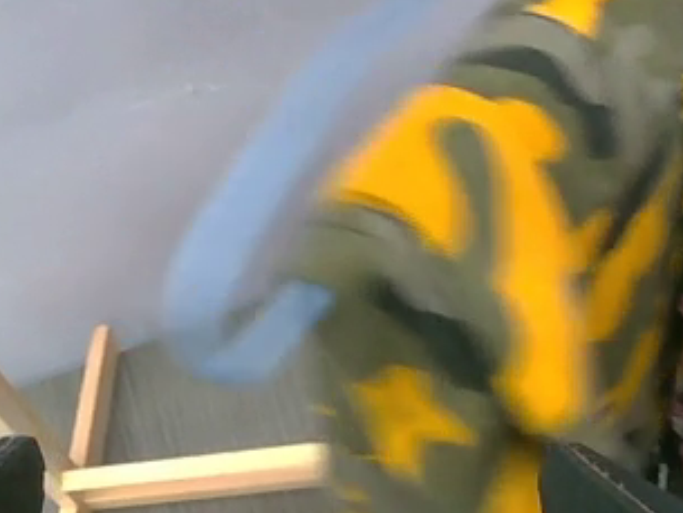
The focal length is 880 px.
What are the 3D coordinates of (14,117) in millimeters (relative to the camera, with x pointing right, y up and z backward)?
(-195, 82, -524)

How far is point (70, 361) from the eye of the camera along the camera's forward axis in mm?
656

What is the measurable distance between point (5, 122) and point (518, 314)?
1.407 ft

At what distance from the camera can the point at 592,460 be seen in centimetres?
13.0

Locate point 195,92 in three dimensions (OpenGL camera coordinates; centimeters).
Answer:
(-9.0, 9.9, -54.9)

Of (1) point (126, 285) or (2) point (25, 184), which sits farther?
(1) point (126, 285)

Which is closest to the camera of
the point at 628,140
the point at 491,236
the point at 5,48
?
the point at 491,236

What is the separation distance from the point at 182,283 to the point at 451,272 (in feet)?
1.595

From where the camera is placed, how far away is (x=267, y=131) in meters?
0.582

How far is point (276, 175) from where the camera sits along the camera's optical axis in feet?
1.993

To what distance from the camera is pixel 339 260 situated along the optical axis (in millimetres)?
173

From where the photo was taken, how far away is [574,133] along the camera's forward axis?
0.690 feet

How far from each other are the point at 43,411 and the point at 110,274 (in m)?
0.111

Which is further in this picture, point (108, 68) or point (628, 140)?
point (108, 68)

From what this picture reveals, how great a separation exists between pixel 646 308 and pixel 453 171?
0.098 m

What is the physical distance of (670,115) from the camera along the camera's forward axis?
0.804ft

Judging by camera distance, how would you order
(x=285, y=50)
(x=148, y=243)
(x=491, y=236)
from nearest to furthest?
1. (x=491, y=236)
2. (x=285, y=50)
3. (x=148, y=243)

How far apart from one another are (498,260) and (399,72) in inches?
16.64

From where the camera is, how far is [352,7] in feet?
1.783

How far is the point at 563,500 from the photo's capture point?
13.7cm

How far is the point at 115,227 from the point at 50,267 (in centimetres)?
5.6

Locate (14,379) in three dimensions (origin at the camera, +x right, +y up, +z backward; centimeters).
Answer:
(-25.0, -9.4, -65.3)

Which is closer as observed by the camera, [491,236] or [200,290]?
[491,236]
